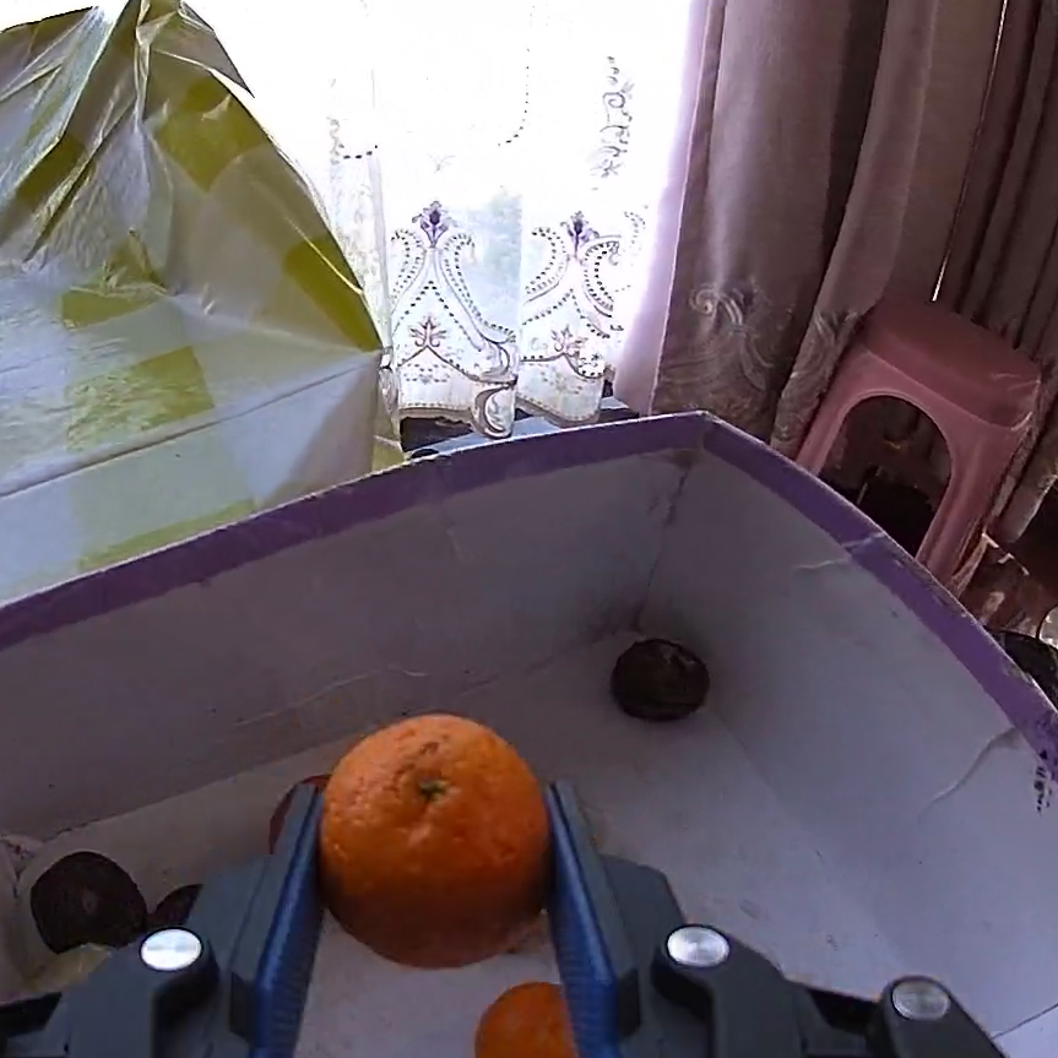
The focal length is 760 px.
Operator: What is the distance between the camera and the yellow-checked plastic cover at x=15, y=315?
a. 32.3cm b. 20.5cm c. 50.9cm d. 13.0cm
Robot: a. 32.3cm
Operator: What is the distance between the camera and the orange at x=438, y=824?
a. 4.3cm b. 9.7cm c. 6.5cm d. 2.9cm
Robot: b. 9.7cm
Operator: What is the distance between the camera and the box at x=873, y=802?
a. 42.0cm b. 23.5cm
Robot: b. 23.5cm
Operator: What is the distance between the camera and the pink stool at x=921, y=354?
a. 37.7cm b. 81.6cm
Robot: b. 81.6cm
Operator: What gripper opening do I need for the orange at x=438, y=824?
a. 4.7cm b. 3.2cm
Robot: b. 3.2cm
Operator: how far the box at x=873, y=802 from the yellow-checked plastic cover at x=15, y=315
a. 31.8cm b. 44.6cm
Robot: b. 44.6cm
